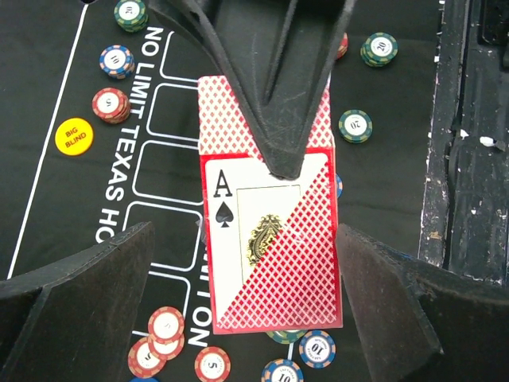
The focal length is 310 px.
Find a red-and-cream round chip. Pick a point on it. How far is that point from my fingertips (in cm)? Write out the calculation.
Where the fingertips would meet: pixel (244, 231), depth ≈ 14.9 cm
Red-and-cream round chip: pixel (212, 364), depth ≈ 34.4 cm
Forward = object depth - fingertip depth = 34.4 - 14.9 = 19.5 cm
Right of the fingertips ≈ -3.8 cm
Down from the fingertips ≈ 17.2 cm
Total distance = sqrt(forward^2 + right^2 + down^2) = sqrt(19.5^2 + (-3.8)^2 + 17.2^2) = 26.3 cm
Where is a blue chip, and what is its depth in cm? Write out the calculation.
Location: (316, 348)
Opposite edges: (299, 349), (335, 349)
Size in the image = 335 - 299 = 36 px
Actual size ≈ 4.0 cm
Distance = focal length * actual size / size in the image = 310 * 4.0 / 36 = 34.4 cm
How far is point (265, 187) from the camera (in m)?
0.150
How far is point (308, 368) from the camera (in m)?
0.344
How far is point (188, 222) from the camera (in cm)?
37.5
